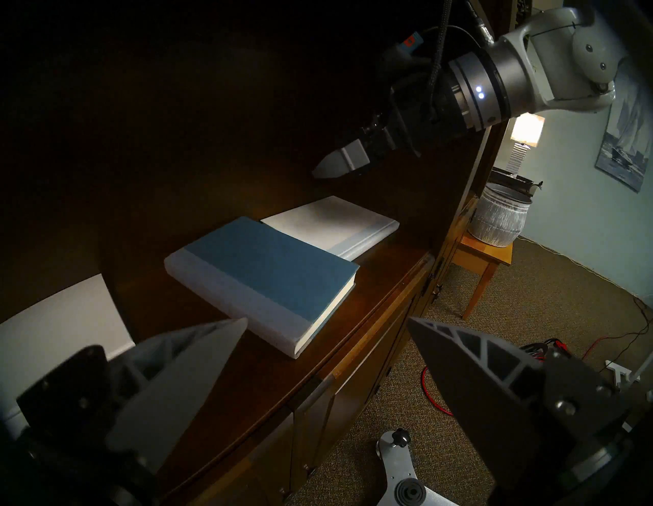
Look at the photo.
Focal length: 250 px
How far does the camera sit from the spot at (x=523, y=155), in millimeters? Digits only.
2071
How far into the scene is the blue book near (x=268, y=272), counting from the camera, in millimeters? Digits only.
342
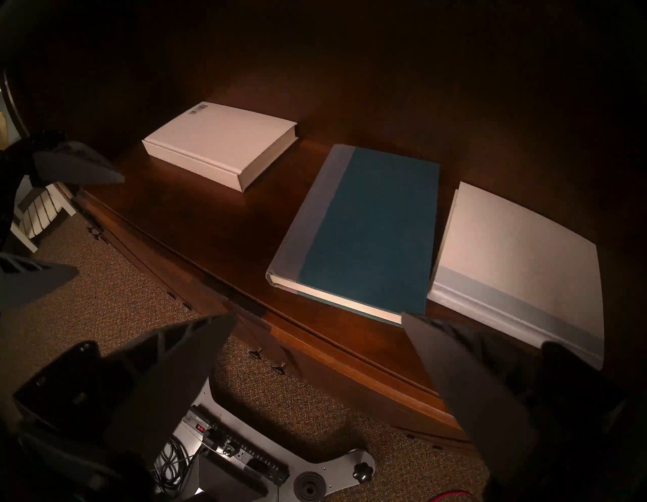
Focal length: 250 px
How far does the camera sit from the spot at (x=304, y=122), in millimeters? Digits only.
403
How far into the scene is the barcode near (x=198, y=108), counting from the camera, in millimeters? Digits only.
453
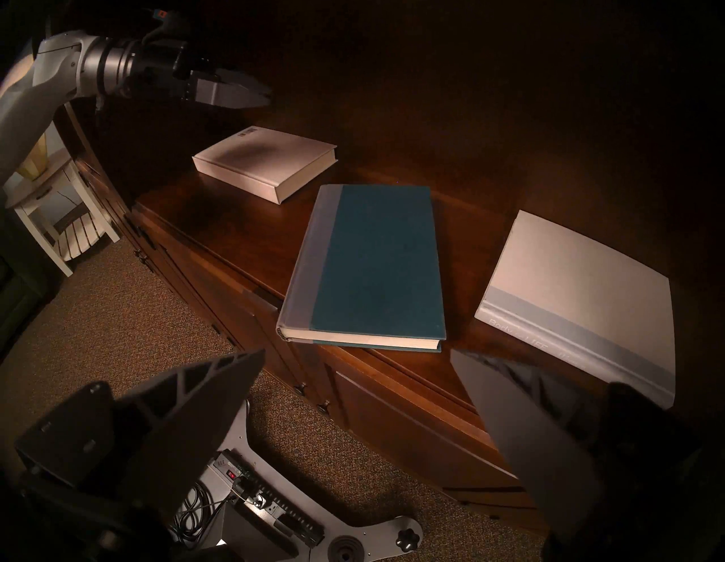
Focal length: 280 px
How far does the camera sit from the blue book near (x=376, y=259), in millimeters? Digits only.
308
How far into the scene is the barcode near (x=248, y=131), counting from the camera, in millimeters? Digits only.
550
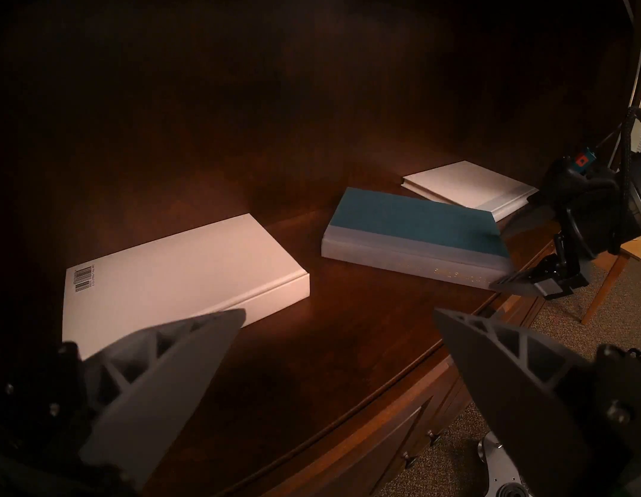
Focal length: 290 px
How far does the camera sit from the pale blue strip near (x=507, y=197), in millimeters? Digits only.
512
How far into the scene is the barcode near (x=83, y=278), counting from the camera, in millimeters? Digits only.
294
